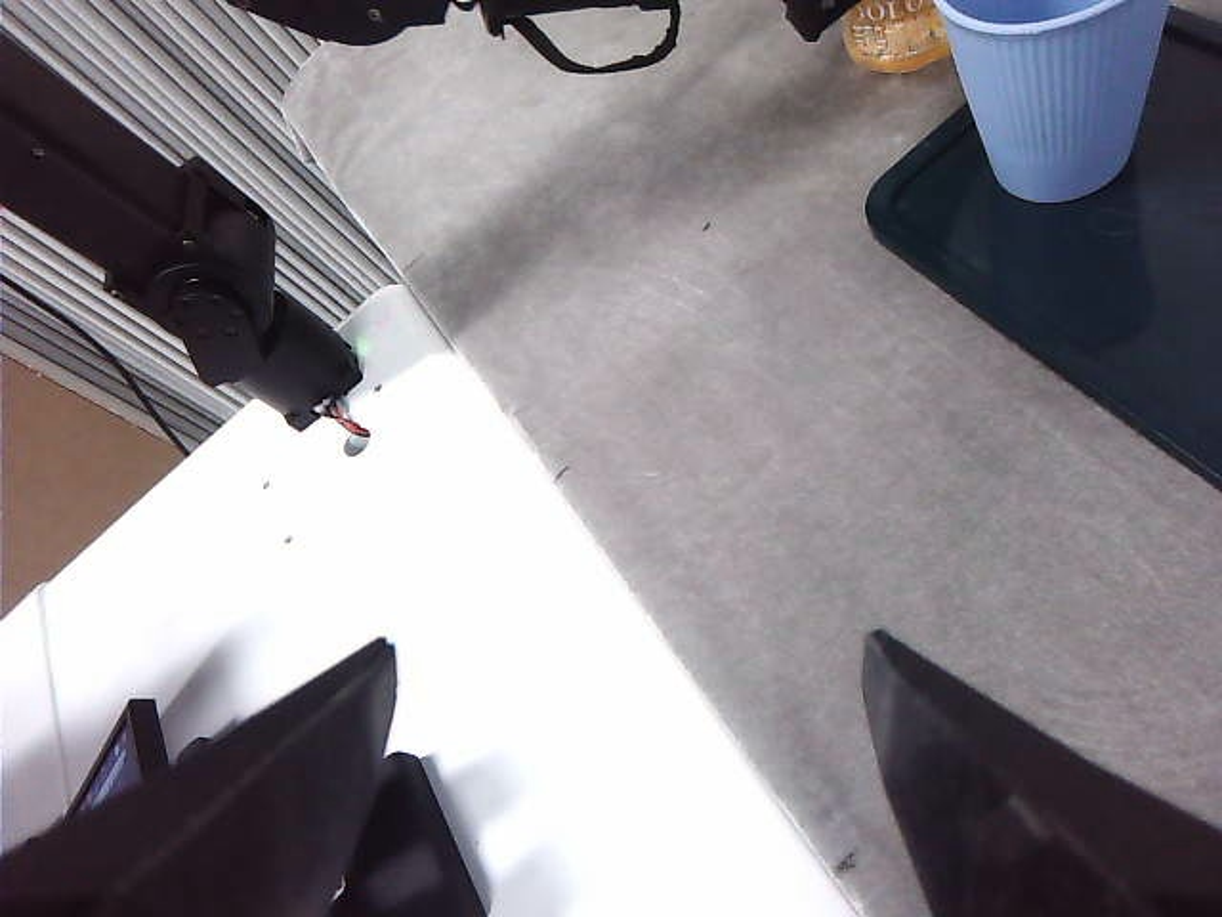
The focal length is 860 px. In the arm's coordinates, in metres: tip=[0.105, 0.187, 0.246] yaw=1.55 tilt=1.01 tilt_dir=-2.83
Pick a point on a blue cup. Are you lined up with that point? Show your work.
Blue cup: pixel (1054, 71)
Going straight down, the gripper lands at: (937, 860)
Error right in the picture ≈ 0.102 m
Error up in the picture ≈ 0.239 m
Picture right, in the arm's axes = (cos(yaw), sin(yaw)) = (cos(1.55), sin(1.55)) = (0.021, 1.000)
Picture up, in the arm's axes = (-sin(yaw), cos(yaw)) = (-1.000, 0.021)
Move = error right × picture right + error up × picture up = 0.102 × (0.021, 1.000) + 0.239 × (-1.000, 0.021) = (-0.237, 0.107) m
Target = tip + move = (0.105, 0.187) + (-0.237, 0.107) = (-0.132, 0.294) m
Length of the move = √((-0.237)² + 0.107²) = 0.260 m
Lined up (within 0.02 m)? 0.260 ≥ 0.02, so no
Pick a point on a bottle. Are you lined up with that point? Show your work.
Bottle: pixel (892, 37)
Going straight down, the gripper lands at: (937, 860)
Error right in the picture ≈ 0.054 m, after correcting for the viewing angle (in raw pixels, the point is left of the landing spot)
Error up in the picture ≈ 0.360 m
Picture right, in the arm's axes = (cos(yaw), sin(yaw)) = (cos(1.55), sin(1.55)) = (0.021, 1.000)
Picture up, in the arm's axes = (-sin(yaw), cos(yaw)) = (-1.000, 0.021)
Move = error right × picture right + error up × picture up = 0.054 × (0.021, 1.000) + 0.360 × (-1.000, 0.021) = (-0.359, 0.062) m
Target = tip + move = (0.105, 0.187) + (-0.359, 0.062) = (-0.254, 0.249) m
Length of the move = √((-0.359)² + 0.062²) = 0.364 m
Lined up (within 0.02 m)? 0.364 ≥ 0.02, so no
